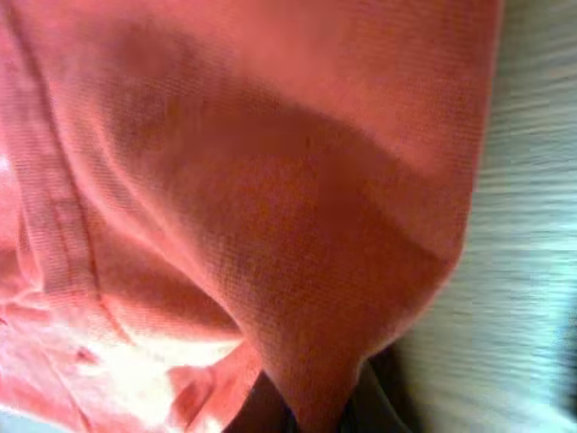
Has the surface at (573, 272) got more than 60 mm of space between it and the camera? Answer yes or no. -> Yes
Depth reading at the surface at (303, 63)? [millimeters] Leave out the unit. -> 88
depth of the surface at (140, 295)
[millimeters] Leave out the unit. -> 128
Looking at this photo, what's the depth of the surface at (528, 398)? [millimeters] Leave out the unit. -> 104
